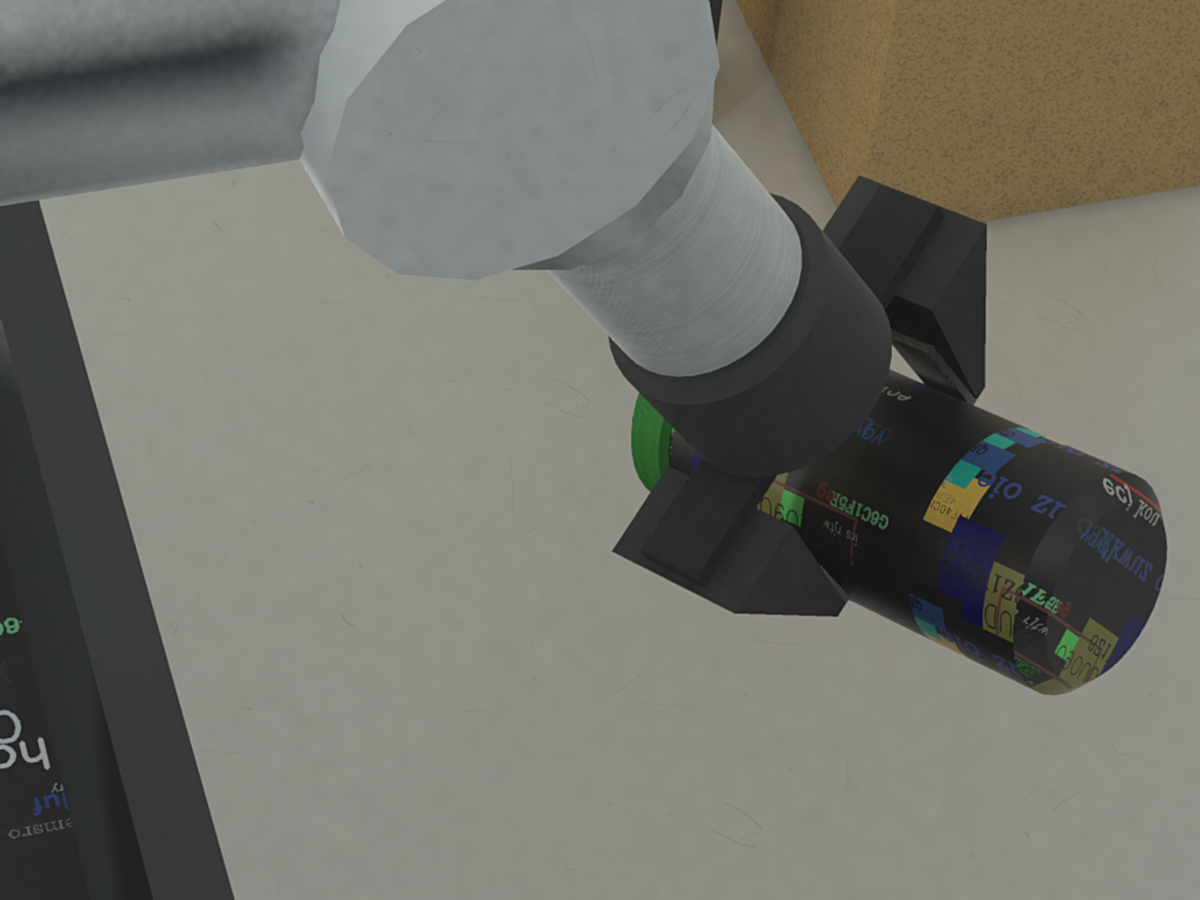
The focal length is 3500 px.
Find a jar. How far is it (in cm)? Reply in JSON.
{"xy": [968, 532], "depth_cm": 90.8}
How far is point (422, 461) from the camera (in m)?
2.252
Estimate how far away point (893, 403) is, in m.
0.943
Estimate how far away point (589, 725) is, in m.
2.121
